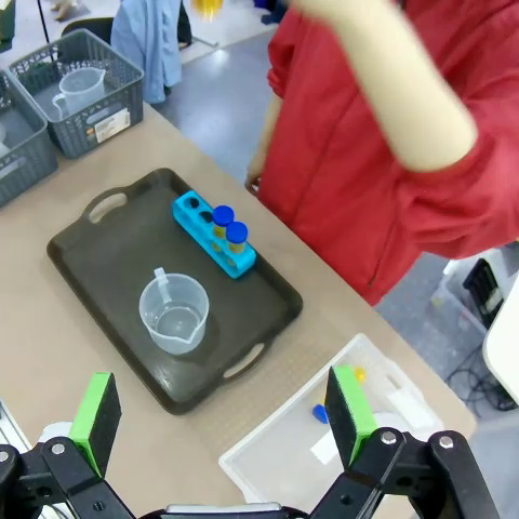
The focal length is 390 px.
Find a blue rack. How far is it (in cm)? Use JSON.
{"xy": [190, 210], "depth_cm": 69.3}
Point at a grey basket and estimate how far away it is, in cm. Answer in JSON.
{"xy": [39, 70], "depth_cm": 83.0}
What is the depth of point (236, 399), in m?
0.59
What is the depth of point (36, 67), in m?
0.82
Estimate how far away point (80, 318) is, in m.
0.64
